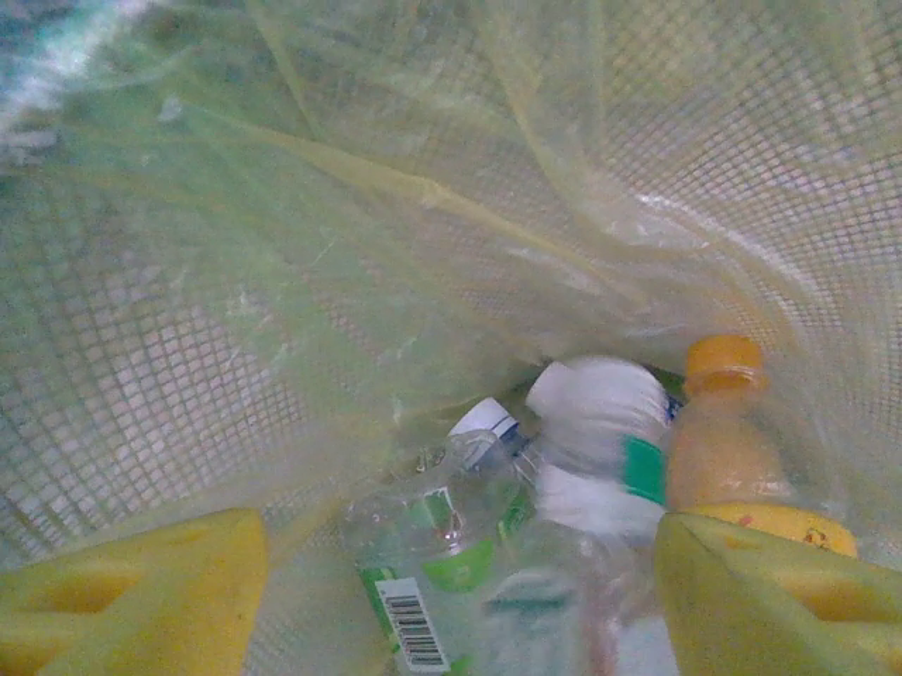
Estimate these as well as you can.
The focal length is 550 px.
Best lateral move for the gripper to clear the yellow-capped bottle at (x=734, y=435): left.
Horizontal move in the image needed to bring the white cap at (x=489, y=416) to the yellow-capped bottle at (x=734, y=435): right.
